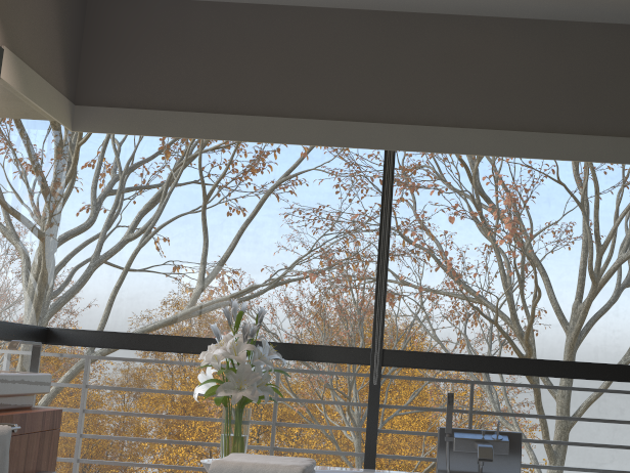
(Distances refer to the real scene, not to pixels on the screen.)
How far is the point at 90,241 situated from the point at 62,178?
321 centimetres

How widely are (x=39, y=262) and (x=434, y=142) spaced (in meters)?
12.9

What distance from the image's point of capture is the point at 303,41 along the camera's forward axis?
17.0ft

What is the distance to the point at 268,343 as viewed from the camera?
498 cm

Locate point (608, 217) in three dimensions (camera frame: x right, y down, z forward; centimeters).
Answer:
(223, -14, 678)

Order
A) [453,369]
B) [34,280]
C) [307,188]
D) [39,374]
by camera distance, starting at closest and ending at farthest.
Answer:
1. [39,374]
2. [453,369]
3. [307,188]
4. [34,280]

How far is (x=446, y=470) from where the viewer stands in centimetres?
426

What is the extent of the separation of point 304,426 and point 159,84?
13.6 ft

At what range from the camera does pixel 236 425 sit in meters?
4.41

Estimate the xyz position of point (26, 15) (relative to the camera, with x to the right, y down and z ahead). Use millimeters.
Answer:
(-1406, -1078, 4546)

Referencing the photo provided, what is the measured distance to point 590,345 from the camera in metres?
6.48

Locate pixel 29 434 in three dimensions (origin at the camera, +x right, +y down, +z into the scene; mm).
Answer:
(-1127, 783, 3689)

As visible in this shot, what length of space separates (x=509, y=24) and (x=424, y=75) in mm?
571

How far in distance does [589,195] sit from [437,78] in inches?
94.2

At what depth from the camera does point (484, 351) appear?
6527 millimetres

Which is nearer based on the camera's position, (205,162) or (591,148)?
(591,148)

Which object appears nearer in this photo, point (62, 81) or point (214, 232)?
point (62, 81)

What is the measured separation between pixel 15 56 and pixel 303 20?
1.60 metres

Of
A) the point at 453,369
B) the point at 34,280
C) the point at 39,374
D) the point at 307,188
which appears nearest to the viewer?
the point at 39,374

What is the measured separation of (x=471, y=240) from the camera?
6849mm

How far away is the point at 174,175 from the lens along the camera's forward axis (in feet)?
60.6

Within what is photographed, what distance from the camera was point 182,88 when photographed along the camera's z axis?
17.1ft

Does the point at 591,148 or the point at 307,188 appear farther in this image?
the point at 307,188
